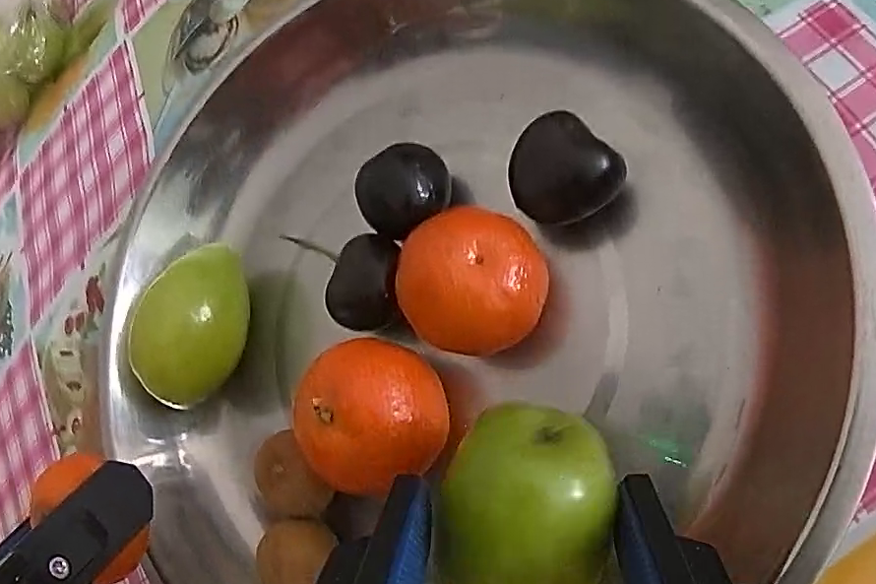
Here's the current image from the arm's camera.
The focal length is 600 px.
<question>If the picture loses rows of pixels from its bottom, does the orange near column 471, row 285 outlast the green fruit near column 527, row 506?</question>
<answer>yes</answer>
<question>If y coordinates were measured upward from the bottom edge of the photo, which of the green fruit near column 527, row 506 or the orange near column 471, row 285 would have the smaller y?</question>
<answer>the green fruit</answer>
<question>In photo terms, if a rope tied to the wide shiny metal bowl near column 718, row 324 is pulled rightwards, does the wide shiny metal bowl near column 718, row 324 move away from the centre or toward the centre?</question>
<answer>away from the centre</answer>
